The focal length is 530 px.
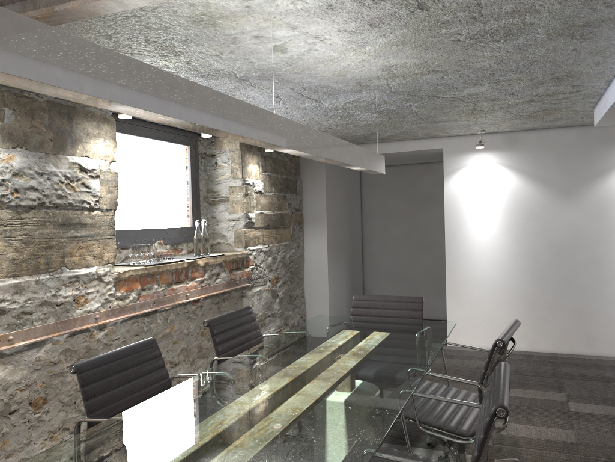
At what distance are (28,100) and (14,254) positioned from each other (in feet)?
2.58

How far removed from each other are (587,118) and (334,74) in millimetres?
2786

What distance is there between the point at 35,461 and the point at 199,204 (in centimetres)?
342

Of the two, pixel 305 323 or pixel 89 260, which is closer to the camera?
pixel 89 260

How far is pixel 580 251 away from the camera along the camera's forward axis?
500 cm

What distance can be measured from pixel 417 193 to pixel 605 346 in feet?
9.33

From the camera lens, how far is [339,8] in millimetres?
2005

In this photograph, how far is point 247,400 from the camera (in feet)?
6.32

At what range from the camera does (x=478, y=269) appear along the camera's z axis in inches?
211

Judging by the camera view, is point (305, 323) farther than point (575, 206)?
No

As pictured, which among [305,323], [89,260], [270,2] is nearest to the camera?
[270,2]

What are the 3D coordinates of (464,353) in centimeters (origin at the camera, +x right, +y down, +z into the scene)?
(153, 119, 520)

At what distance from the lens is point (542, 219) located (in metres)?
5.12

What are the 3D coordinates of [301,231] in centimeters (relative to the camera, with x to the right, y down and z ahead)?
(-6, 0, 599)

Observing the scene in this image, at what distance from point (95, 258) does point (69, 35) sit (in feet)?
7.55

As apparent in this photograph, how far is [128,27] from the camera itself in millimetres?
2145

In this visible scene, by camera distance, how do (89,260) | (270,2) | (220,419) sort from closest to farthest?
(220,419)
(270,2)
(89,260)

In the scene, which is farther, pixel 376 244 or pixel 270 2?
pixel 376 244

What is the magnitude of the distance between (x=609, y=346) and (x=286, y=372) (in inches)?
156

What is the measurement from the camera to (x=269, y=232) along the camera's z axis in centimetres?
526

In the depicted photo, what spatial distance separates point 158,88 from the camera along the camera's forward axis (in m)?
1.30

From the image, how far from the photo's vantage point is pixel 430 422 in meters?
2.36

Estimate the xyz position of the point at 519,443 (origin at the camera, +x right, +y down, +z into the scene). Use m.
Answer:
(1.25, 1.25, 3.14)
